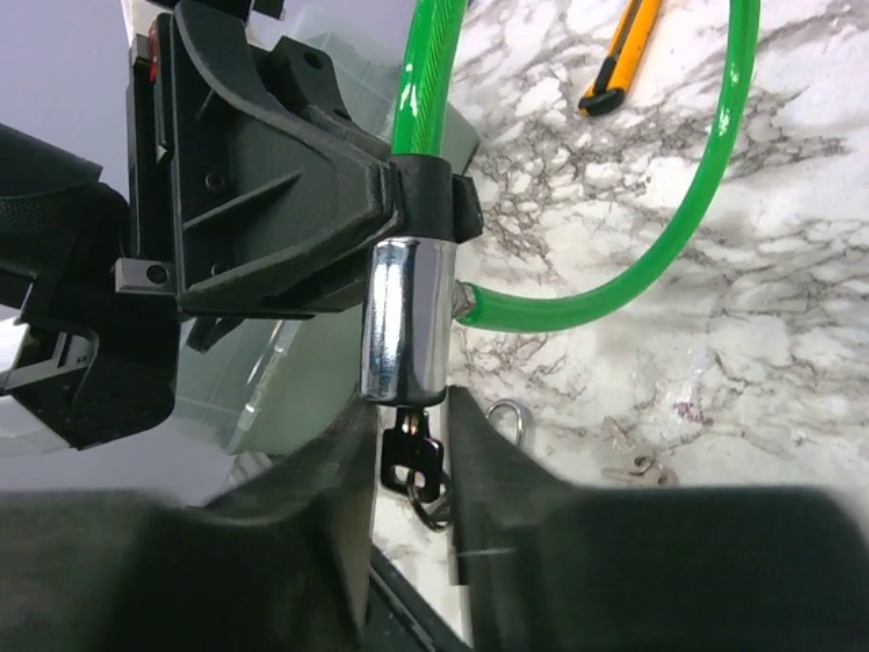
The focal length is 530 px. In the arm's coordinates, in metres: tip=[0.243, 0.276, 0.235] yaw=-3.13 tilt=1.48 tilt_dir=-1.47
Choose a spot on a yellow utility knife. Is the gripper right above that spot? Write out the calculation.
Yellow utility knife: at (604, 95)
Spot straight below the gripper: (732, 522)
Gap right in the image ~ 0.011 m, ignoring height (the point only appears left of the landing spot because of the viewpoint)
Gap up in the image ~ 0.330 m
Image right, in the arm's axes = (cos(yaw), sin(yaw)) = (cos(-3.13), sin(-3.13)) = (-1.000, -0.012)
Image up, in the arm's axes = (-sin(yaw), cos(yaw)) = (0.012, -1.000)
Move = gap right * image right + gap up * image up = 0.011 * (-1.000, -0.012) + 0.330 * (0.012, -1.000) = (-0.007, -0.330) m
Goal = tip + move = (0.243, 0.276) + (-0.007, -0.330) = (0.236, -0.054) m
Length of the move = sqrt((-0.007)**2 + (-0.330)**2) = 0.330 m
Lined up (within 0.02 m)? 0.330 >= 0.02, so no
